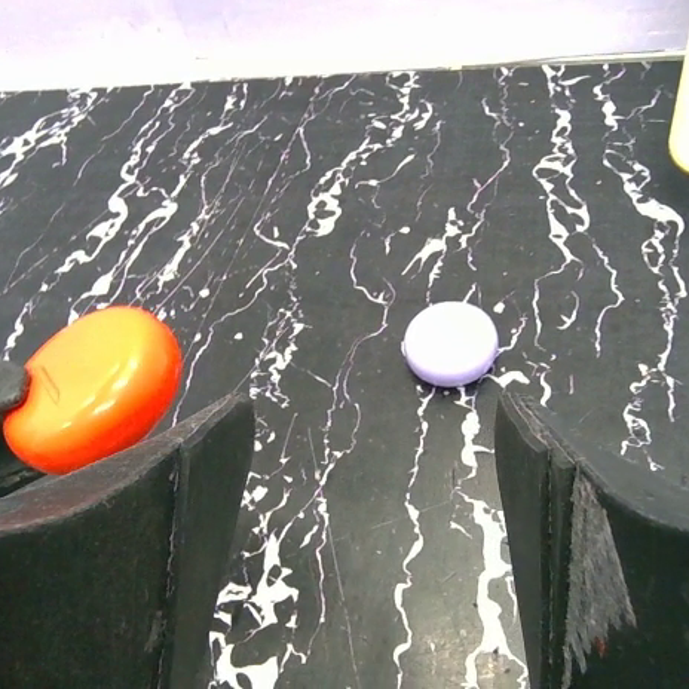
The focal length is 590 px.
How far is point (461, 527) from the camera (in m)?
0.26
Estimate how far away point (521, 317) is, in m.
0.33
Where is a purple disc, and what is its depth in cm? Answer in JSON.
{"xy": [452, 340], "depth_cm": 29.9}
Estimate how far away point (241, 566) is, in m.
0.27
